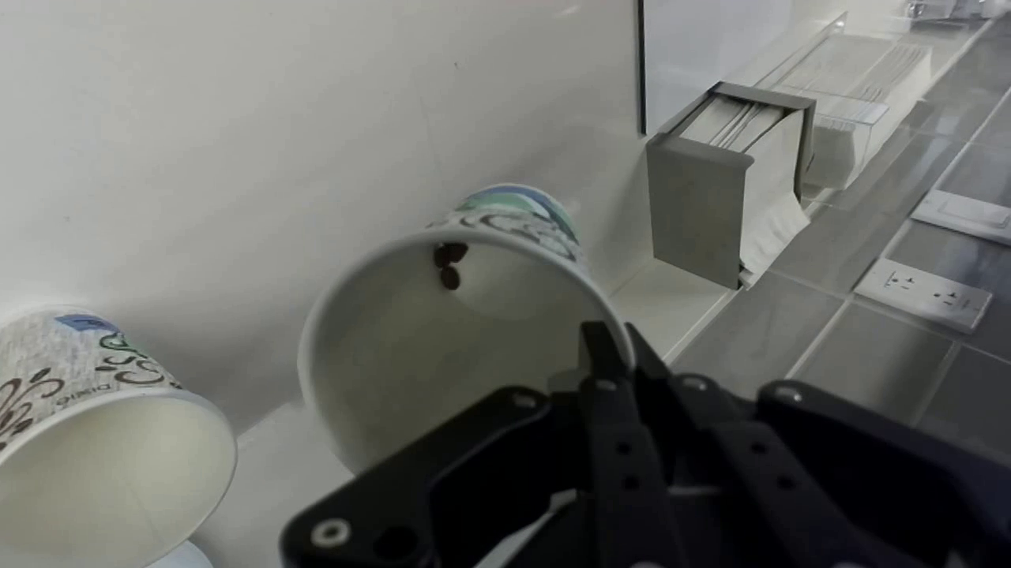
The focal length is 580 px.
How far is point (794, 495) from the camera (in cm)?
8.5
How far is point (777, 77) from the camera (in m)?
0.748
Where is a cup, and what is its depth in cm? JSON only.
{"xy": [447, 320], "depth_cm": 21.7}
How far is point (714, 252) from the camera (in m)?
0.628
